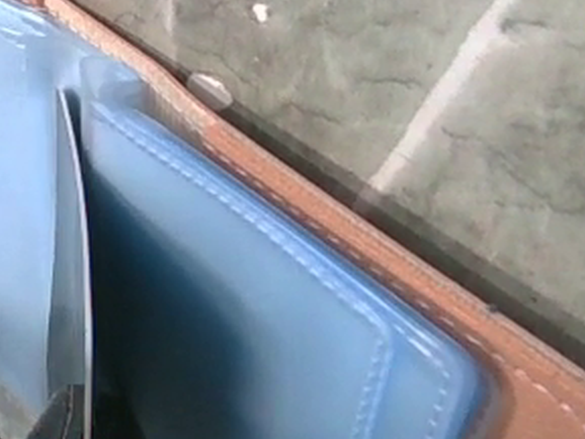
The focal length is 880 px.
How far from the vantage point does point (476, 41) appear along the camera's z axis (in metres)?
0.085

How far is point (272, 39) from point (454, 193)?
28 mm

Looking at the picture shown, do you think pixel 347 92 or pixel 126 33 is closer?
pixel 347 92

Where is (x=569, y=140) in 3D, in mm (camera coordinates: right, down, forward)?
(23, -7, 82)

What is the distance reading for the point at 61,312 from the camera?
0.506ft

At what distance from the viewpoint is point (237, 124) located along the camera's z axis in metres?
0.113

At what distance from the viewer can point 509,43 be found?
0.083m

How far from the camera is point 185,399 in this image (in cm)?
13.3

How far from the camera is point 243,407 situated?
0.122m

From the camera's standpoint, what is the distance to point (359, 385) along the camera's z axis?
104 millimetres

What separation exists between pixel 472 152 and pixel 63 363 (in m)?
0.096

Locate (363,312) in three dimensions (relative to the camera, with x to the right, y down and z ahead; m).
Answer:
(0.007, 0.010, 0.099)

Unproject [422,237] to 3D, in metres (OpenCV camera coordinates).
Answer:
(0.013, 0.002, 0.098)

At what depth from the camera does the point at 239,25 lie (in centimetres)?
10.6

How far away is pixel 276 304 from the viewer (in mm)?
109

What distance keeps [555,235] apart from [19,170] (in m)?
0.094

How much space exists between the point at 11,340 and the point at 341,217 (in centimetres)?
10.5

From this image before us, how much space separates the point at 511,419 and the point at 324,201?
30 millimetres
